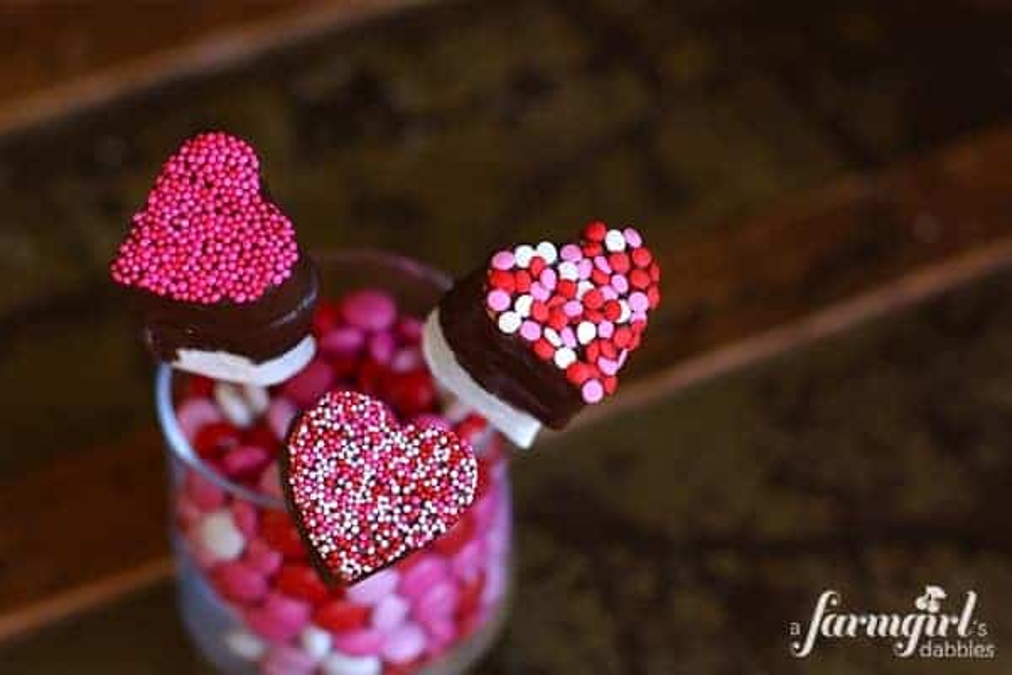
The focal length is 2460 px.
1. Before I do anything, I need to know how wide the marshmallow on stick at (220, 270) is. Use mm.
35
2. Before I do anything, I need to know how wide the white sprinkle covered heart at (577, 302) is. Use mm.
33
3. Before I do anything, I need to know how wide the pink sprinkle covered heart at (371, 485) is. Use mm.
39
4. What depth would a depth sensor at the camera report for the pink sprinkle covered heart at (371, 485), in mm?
500
